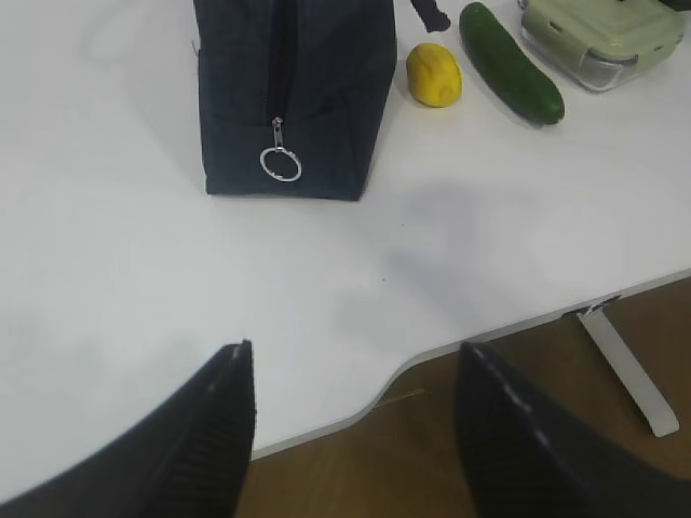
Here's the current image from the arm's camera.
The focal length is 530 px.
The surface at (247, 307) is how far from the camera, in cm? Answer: 39.3
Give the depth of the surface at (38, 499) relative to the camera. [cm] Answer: 6.5
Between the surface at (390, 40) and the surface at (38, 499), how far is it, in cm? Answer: 40.2
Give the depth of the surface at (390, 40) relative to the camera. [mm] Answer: 413
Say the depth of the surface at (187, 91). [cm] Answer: 54.0
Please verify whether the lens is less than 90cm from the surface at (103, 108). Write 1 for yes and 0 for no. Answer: 1
